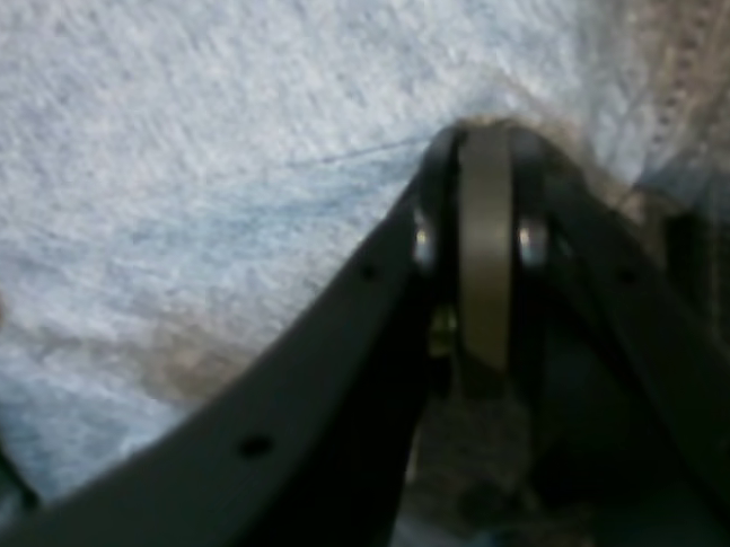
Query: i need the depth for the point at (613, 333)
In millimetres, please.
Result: 71 millimetres
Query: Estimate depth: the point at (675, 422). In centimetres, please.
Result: 5.8 centimetres
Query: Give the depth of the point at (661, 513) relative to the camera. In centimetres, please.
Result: 6.2 centimetres
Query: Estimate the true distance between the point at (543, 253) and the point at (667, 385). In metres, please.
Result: 0.031 metres
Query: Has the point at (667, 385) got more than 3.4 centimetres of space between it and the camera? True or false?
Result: True
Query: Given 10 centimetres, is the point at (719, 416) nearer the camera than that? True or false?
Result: True
